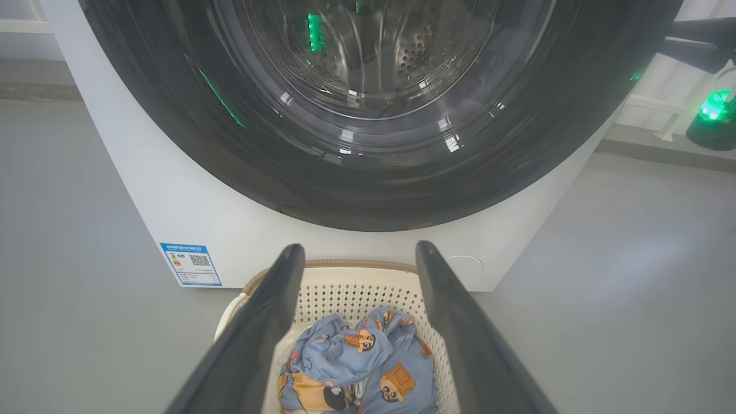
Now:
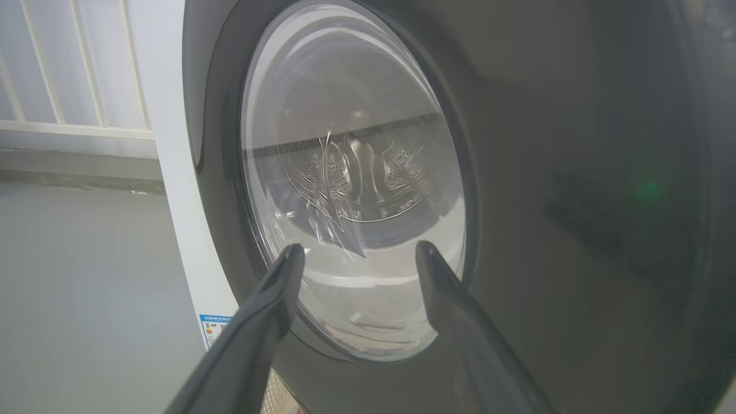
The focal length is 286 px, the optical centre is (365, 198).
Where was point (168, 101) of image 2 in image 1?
out of view
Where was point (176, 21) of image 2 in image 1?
out of view
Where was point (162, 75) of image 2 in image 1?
out of view
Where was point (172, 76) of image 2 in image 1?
out of view
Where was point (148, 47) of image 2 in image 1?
out of view
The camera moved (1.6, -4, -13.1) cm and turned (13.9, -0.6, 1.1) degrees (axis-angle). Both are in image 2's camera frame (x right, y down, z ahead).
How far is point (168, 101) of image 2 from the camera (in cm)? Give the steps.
In image 1: out of view, so can't triangulate
Depth: about 34.4 cm
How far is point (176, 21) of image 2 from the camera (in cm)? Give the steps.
In image 1: out of view, so can't triangulate
Depth: about 30.7 cm
